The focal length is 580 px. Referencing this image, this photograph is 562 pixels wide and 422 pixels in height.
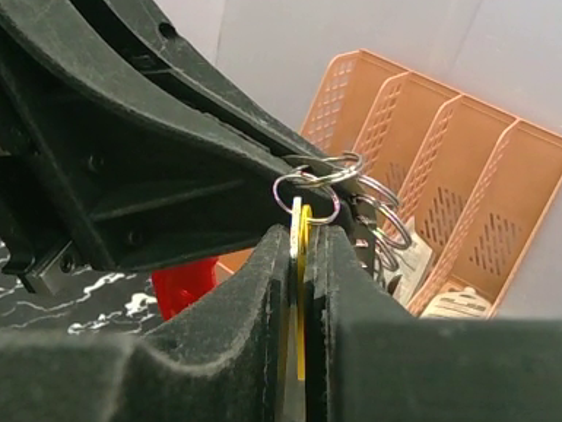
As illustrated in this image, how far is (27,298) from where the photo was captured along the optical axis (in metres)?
0.659

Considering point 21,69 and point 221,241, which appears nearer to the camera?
point 21,69

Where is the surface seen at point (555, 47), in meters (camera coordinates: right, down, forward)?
(0.336, -0.200, 0.664)

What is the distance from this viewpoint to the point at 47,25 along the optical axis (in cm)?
14.9

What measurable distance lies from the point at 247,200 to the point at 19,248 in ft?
0.231

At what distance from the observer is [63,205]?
177 mm

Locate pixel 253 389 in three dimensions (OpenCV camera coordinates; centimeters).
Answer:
(-0.3, 2.1, 7.1)

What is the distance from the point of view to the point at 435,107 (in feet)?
2.448

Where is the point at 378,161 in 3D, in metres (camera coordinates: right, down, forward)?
(0.141, -0.072, 0.819)

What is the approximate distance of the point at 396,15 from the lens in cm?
78.0

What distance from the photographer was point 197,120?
0.166 meters

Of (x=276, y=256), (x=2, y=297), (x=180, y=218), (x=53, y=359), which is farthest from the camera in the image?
(x=2, y=297)

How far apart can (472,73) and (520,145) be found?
11.8cm

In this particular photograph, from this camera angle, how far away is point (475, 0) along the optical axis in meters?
0.707

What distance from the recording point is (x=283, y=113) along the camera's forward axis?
955 mm

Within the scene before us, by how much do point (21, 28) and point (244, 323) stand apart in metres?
0.102

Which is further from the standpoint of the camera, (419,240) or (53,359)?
(419,240)

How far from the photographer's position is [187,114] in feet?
0.544

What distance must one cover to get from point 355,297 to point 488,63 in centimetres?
70.7

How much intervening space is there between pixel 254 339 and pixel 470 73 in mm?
737

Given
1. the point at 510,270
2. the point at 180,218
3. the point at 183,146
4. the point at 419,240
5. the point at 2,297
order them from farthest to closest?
the point at 419,240
the point at 510,270
the point at 2,297
the point at 180,218
the point at 183,146

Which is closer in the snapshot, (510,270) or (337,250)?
(337,250)

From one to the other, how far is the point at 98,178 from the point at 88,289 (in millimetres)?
543
